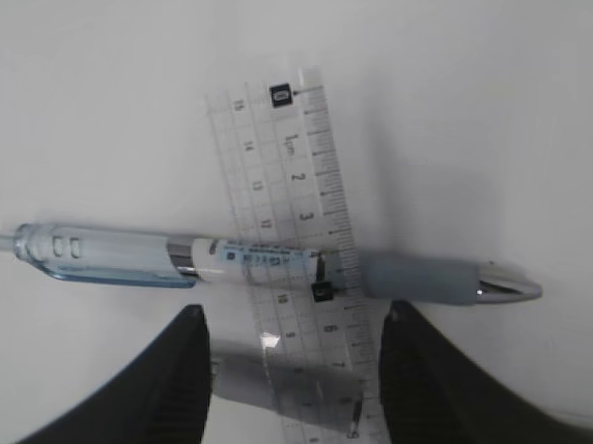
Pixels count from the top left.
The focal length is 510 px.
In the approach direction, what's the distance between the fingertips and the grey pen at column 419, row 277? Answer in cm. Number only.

0.9

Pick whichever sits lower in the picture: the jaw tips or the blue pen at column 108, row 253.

the jaw tips

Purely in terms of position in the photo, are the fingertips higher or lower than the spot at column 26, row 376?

higher

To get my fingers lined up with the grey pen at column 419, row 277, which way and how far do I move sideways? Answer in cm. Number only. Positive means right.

3.2

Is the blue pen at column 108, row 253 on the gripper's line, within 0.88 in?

no

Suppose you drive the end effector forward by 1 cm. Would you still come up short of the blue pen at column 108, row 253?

yes

